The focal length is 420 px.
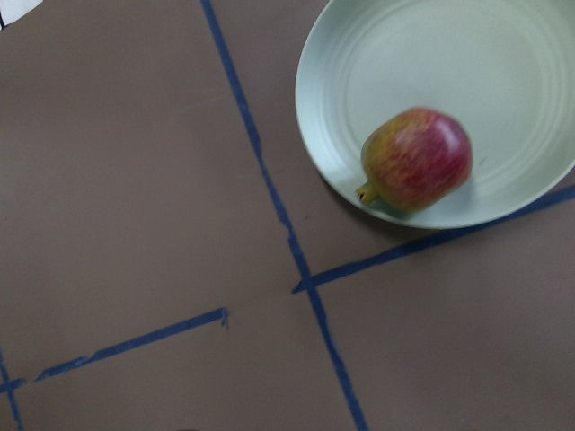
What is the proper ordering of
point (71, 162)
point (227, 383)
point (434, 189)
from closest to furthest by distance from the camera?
point (434, 189) → point (227, 383) → point (71, 162)

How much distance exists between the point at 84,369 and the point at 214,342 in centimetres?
16.8

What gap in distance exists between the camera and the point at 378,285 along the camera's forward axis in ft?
1.20

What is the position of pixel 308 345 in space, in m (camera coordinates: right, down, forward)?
(0.018, 0.121, 0.384)

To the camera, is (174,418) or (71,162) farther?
(71,162)

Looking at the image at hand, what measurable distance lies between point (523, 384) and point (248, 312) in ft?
0.79

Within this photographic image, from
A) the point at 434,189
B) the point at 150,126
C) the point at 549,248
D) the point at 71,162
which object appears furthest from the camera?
the point at 71,162

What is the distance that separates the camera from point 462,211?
1.068 ft

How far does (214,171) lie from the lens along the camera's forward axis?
0.41m

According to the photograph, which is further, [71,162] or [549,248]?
[71,162]

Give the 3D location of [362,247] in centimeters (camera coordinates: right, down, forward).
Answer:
(6.6, 3.0, 37.0)

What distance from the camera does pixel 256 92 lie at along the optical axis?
0.40 m

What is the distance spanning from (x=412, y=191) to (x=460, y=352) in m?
0.15

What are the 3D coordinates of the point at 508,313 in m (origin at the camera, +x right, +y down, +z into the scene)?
(0.178, 0.081, 0.335)

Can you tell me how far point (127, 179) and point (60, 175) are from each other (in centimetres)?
9.1

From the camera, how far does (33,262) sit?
19.04 inches

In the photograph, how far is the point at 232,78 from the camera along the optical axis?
0.41m

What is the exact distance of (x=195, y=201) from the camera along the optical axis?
1.376 ft

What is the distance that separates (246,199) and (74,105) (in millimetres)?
236

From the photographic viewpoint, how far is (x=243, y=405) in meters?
0.40

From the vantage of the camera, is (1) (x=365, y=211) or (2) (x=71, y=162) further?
(2) (x=71, y=162)

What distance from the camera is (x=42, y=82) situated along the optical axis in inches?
18.90

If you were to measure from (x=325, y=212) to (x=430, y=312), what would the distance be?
0.408 feet
